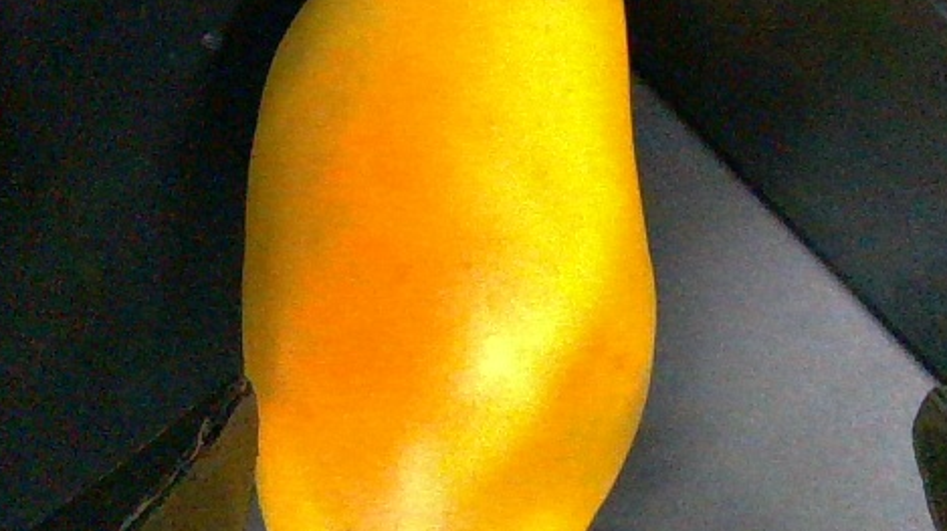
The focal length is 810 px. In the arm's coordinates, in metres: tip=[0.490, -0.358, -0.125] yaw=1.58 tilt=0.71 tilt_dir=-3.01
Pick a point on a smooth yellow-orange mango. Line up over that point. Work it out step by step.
Smooth yellow-orange mango: at (449, 263)
Where the gripper would land: (583, 409)
Gap right in the picture: about -0.017 m
Gap up in the picture: about 0.018 m
Picture right, in the arm's axes = (cos(yaw), sin(yaw)) = (cos(1.58), sin(1.58)) = (-0.009, 1.000)
Picture up, in the arm's axes = (-sin(yaw), cos(yaw)) = (-1.000, -0.009)
Move = gap right * picture right + gap up * picture up = -0.017 * (-0.009, 1.000) + 0.018 * (-1.000, -0.009) = (-0.018, -0.017) m
Goal = tip + move = (0.490, -0.358) + (-0.018, -0.017) = (0.472, -0.375) m
Distance to move = sqrt((-0.018)^2 + (-0.017)^2) = 0.025 m
Lined up before the move (within 0.02 m)? 0.025 >= 0.02, so no
